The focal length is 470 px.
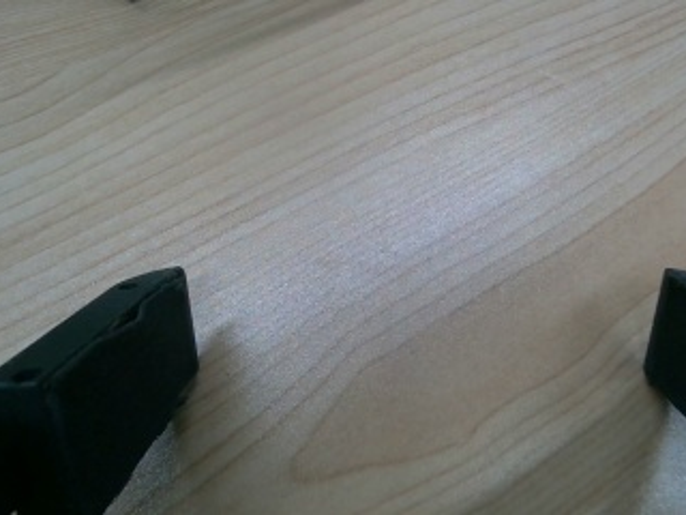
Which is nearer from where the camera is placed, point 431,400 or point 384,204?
point 431,400

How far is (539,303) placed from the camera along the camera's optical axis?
0.333 ft

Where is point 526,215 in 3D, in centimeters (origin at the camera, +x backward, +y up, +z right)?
(-11.2, 1.0, 4.5)

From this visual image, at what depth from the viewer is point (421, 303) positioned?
103 mm

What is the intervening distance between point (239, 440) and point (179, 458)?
1.2cm

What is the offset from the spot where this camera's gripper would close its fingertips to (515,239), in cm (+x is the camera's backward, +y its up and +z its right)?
(0.3, 1.1, 2.4)

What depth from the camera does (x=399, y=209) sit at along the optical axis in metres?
0.114

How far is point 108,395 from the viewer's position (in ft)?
0.211

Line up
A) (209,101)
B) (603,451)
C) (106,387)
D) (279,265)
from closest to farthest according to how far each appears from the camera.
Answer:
(106,387)
(603,451)
(279,265)
(209,101)

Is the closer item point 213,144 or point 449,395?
point 449,395

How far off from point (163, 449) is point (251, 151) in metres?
0.073

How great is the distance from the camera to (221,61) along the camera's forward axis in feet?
0.455

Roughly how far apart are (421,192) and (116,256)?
7.4cm

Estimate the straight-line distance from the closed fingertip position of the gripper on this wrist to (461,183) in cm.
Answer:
2.9

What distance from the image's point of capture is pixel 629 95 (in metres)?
0.127

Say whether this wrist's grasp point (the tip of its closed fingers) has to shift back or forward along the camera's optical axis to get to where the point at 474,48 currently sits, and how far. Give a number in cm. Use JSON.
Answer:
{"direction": "forward", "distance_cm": 2.6}

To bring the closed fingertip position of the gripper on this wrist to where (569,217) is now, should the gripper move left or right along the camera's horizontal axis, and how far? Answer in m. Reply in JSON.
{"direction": "right", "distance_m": 0.038}

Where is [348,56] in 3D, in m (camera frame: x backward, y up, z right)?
(-0.138, 0.060, 0.002)

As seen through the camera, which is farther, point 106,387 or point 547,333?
point 547,333

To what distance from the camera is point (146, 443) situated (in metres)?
0.073

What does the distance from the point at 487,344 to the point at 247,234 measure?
61mm

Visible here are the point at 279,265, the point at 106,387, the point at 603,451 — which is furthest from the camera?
the point at 279,265

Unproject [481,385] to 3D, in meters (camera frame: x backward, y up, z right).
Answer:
(-0.095, -0.026, 0.029)

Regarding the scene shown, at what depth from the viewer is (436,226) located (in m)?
0.111

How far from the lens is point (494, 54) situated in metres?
0.136

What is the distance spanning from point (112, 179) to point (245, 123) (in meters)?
0.037
